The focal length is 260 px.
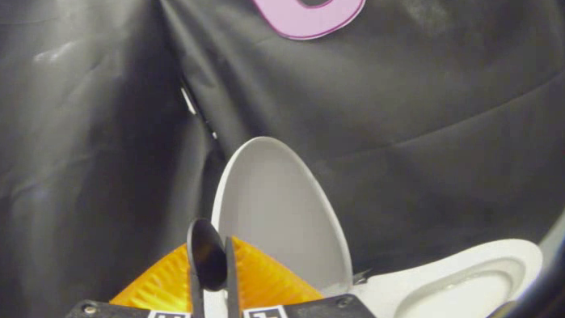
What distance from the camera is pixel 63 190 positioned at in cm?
32.4

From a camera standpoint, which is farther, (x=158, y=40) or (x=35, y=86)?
(x=158, y=40)

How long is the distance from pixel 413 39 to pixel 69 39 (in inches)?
31.34

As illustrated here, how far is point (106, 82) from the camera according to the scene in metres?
0.418

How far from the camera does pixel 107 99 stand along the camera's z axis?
1.364 ft

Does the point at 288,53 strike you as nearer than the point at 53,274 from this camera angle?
No

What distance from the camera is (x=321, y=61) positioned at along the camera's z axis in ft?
1.919

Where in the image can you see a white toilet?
(448, 303)

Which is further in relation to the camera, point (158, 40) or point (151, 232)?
point (158, 40)

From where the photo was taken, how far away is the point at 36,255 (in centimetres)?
25.7

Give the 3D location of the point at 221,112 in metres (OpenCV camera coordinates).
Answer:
(-0.146, -0.131, 0.613)

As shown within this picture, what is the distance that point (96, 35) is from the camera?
41.7 cm

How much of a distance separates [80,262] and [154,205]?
0.204 meters

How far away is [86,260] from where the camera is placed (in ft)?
1.062

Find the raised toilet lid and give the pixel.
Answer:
(281,214)

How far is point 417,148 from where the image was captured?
1.884ft

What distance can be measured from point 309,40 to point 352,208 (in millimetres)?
503

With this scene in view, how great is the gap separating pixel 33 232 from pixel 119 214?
174mm

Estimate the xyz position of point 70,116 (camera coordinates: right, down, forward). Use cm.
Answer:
(-38.3, -7.6, 35.5)
